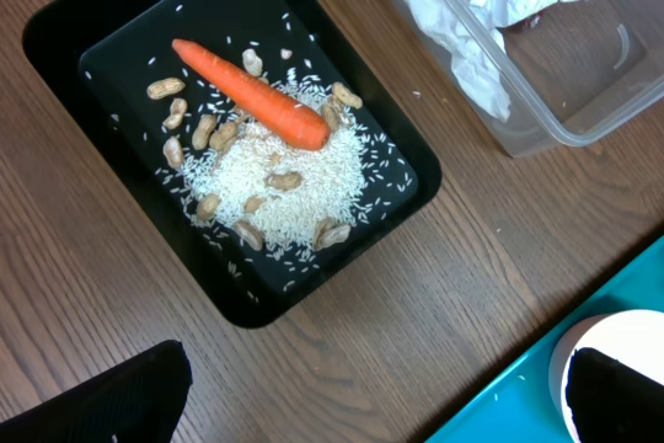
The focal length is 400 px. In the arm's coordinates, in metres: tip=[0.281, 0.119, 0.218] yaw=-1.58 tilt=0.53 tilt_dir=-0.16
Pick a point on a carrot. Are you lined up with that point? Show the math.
Carrot: pixel (293, 121)
Going straight down, the gripper lands at: (352, 283)
Gap right in the image ≈ -0.045 m
Gap up in the image ≈ 0.119 m
Image right, in the arm's axes = (cos(yaw), sin(yaw)) = (cos(-1.58), sin(-1.58)) = (-0.009, -1.000)
Image up, in the arm's axes = (-sin(yaw), cos(yaw)) = (1.000, -0.009)
Move = gap right · image right + gap up · image up = -0.045 · (-0.009, -1.000) + 0.119 · (1.000, -0.009) = (0.119, 0.044) m
New position = tip + move = (0.281, 0.119) + (0.119, 0.044) = (0.400, 0.163) m
Distance to move = √(0.119² + 0.044²) = 0.127 m
Lined up (within 0.02 m)? 0.127 ≥ 0.02, so no
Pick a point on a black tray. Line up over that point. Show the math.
Black tray: pixel (71, 28)
Going straight down, the gripper lands at: (352, 283)
Gap right in the image ≈ -0.213 m
Gap up in the image ≈ 0.189 m
Image right, in the arm's axes = (cos(yaw), sin(yaw)) = (cos(-1.58), sin(-1.58)) = (-0.009, -1.000)
Image up, in the arm's axes = (-sin(yaw), cos(yaw)) = (1.000, -0.009)
Move = gap right · image right + gap up · image up = -0.213 · (-0.009, -1.000) + 0.189 · (1.000, -0.009) = (0.191, 0.211) m
New position = tip + move = (0.281, 0.119) + (0.191, 0.211) = (0.472, 0.330) m
Distance to move = √(0.191² + 0.211²) = 0.285 m
Lined up before moving (within 0.02 m)? 0.285 ≥ 0.02, so no
